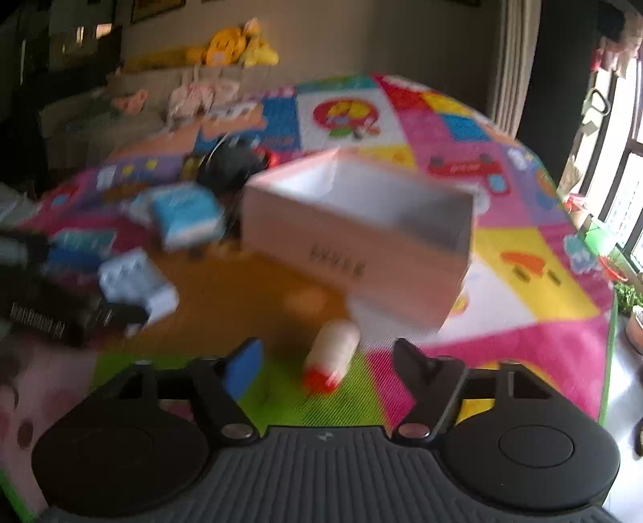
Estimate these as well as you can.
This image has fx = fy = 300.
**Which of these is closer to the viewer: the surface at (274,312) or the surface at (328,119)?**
the surface at (274,312)

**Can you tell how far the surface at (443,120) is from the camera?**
approximately 0.521 metres

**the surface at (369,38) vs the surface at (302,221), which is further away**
the surface at (369,38)

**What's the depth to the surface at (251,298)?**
approximately 0.234 metres

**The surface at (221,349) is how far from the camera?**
approximately 0.190 metres

